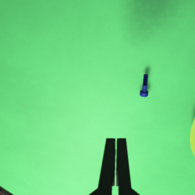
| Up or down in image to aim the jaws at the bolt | up |
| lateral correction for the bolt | right |
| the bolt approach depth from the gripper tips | 3 inches |
